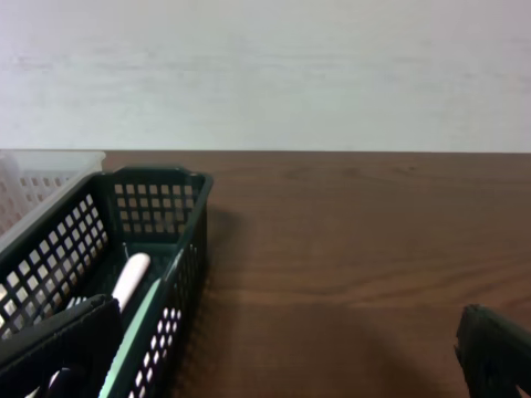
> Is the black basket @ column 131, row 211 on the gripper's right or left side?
Left.
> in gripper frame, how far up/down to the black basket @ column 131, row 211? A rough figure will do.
10 centimeters down.
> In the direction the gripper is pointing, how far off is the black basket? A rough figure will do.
26 centimeters.
